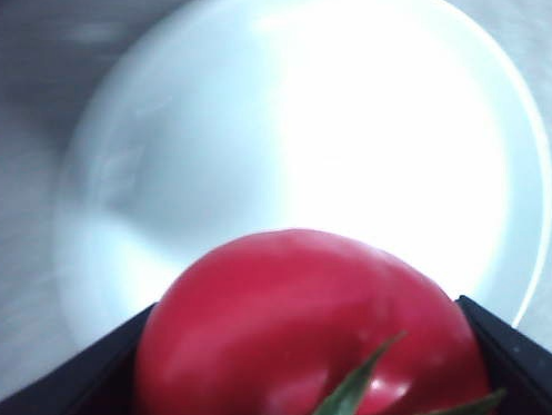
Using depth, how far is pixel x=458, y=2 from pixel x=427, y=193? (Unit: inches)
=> approximately 3.2 inches
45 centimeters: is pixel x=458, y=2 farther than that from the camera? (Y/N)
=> N
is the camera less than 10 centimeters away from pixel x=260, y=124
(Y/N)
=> N
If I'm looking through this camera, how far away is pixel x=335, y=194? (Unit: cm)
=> approximately 20.6 centimeters
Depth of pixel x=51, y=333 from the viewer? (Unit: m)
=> approximately 0.201 meters
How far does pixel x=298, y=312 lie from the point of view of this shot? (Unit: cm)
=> approximately 8.3 centimeters
